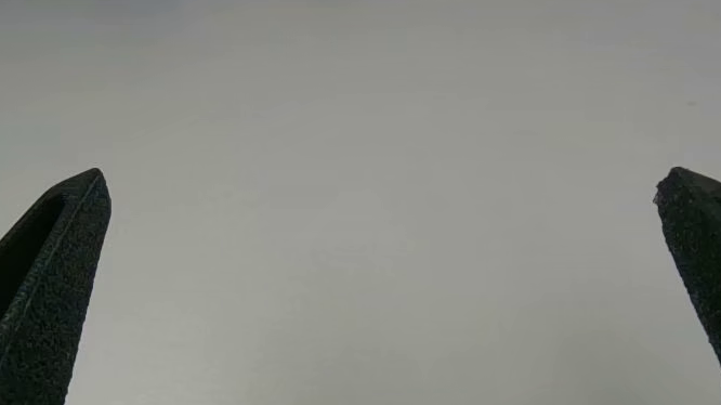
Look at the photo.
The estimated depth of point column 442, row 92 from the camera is 38cm.
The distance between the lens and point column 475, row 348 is 25cm.
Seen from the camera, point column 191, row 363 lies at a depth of 25cm.
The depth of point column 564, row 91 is 38cm.
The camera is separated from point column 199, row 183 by 33cm.
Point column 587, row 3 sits 47cm from the camera.
